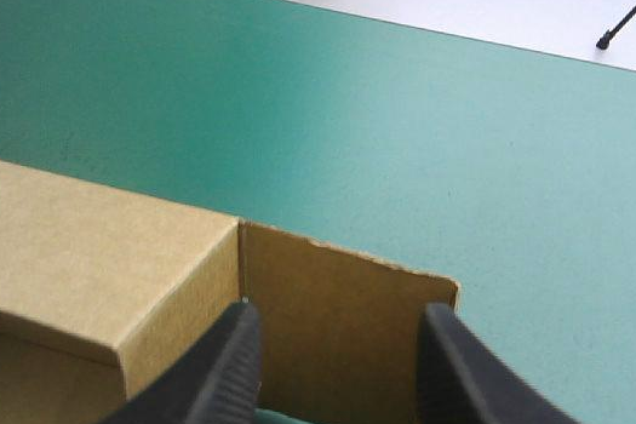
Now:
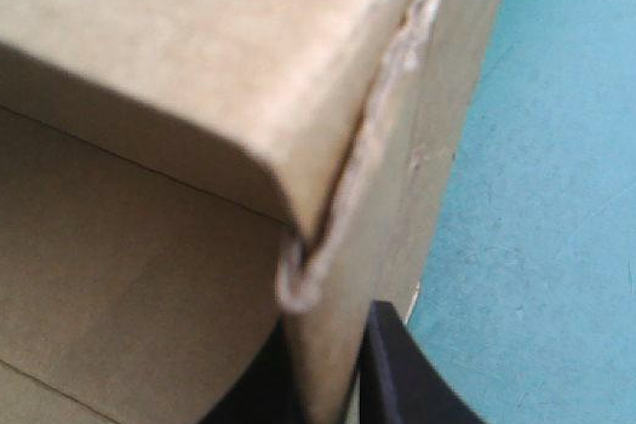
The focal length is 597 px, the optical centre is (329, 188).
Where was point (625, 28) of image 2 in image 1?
[316, 193]
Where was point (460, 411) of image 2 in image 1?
on the gripper
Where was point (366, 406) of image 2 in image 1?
on the gripper
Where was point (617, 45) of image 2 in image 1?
[313, 204]
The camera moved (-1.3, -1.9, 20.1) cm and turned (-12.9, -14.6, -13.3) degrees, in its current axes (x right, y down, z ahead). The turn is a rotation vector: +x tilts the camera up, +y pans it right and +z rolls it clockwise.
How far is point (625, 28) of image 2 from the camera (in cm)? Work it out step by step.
Match in image 1: (316, 193)
Lens distortion: small
With the camera's turn undone = (316, 193) rotated by (12.9, 14.6, 13.3) degrees = (487, 70)
Parallax in x = 487 − 625 = -138 px
Pixels from centre = 487 − 329 = 158 px
Depth = (focal length × move right − pixels from centre × move ahead) ÷ parallax = (597 × (-1.3) − 158 × 20.1) ÷ (-138) = (-776.1 − 3175.8) ÷ (-138) = -3951.9 ÷ (-138) = 28.6 cm
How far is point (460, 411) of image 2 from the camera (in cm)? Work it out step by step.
Match in image 1: it moves with the camera, so can't triangulate
Depth ≈ 8.1 cm
